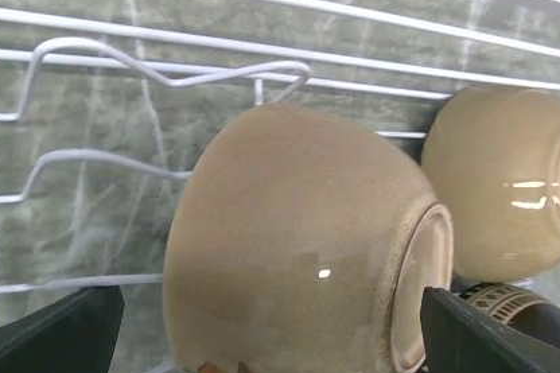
- After going 100 millimetres forward, am I still short of the dish rack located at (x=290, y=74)?
A: No B: Yes
- B
